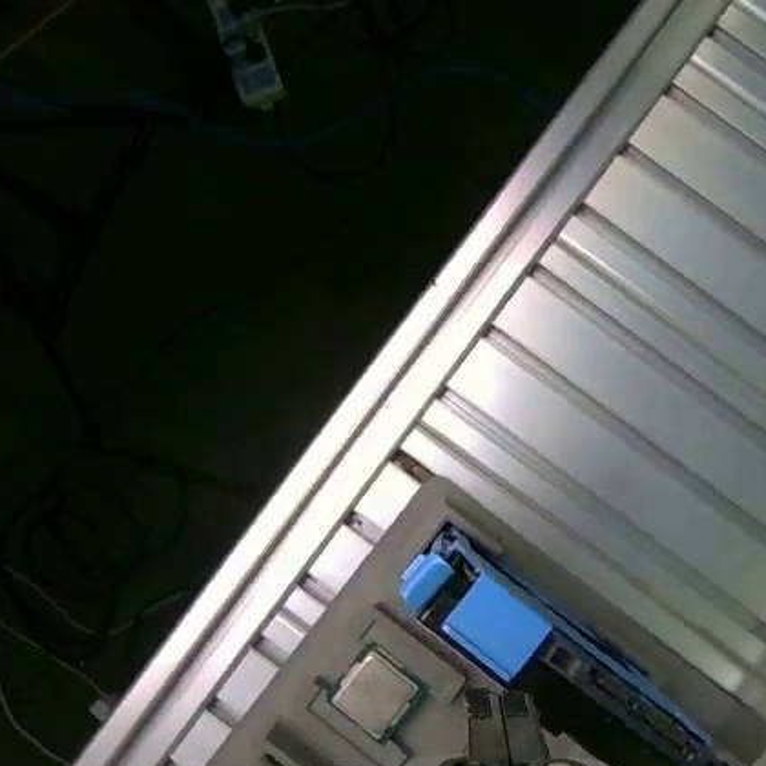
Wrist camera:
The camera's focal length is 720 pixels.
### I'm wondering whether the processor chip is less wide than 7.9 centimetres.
yes

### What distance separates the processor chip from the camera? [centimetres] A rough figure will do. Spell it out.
thirty-five centimetres

